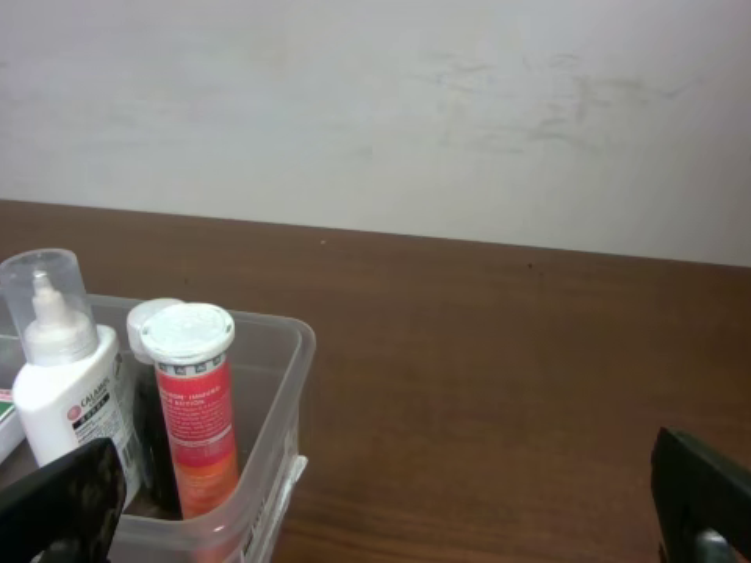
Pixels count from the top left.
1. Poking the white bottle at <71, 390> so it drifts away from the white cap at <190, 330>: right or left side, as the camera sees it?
right
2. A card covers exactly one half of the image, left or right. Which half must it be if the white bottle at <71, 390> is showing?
right
